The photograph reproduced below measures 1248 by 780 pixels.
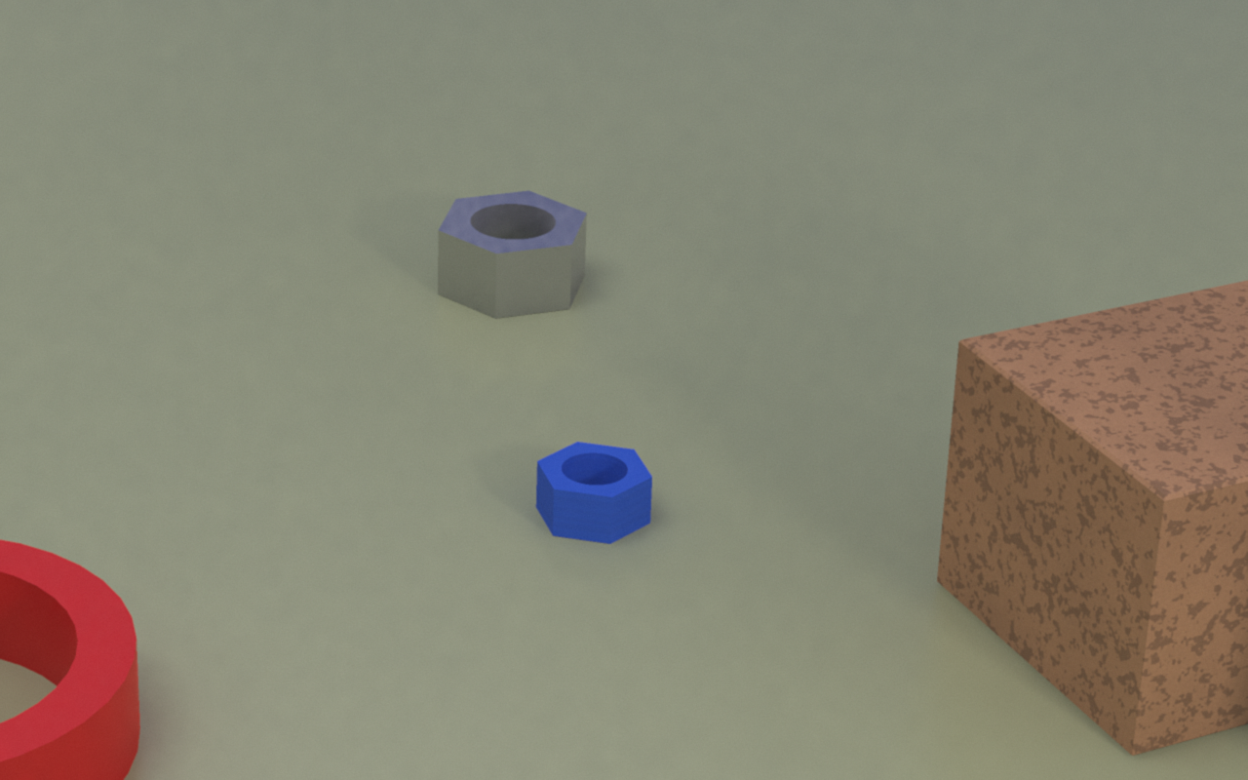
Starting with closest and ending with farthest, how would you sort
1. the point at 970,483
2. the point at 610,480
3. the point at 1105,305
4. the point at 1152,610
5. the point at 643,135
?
the point at 1152,610
the point at 970,483
the point at 610,480
the point at 1105,305
the point at 643,135

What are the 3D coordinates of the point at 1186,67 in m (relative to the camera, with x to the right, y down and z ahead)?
(0.190, -0.109, 1.115)

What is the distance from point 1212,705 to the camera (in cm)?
74.6

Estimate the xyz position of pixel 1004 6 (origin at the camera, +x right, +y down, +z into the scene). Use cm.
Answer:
(13.4, -13.5, 116.1)

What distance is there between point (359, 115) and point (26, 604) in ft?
1.107

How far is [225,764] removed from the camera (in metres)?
0.727

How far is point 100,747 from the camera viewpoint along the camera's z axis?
705 mm

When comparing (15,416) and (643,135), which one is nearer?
(15,416)

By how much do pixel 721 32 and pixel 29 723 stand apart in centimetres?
50.1

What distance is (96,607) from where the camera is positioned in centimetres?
73.7

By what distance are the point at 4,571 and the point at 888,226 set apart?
0.340 metres

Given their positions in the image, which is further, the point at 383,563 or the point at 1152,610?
the point at 383,563

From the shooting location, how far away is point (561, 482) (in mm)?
817

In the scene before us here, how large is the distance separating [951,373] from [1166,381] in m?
0.152

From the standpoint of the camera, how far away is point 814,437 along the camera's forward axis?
87.2 centimetres

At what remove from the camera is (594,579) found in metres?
0.803

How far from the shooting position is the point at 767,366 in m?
0.907

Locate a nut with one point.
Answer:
(594, 492)
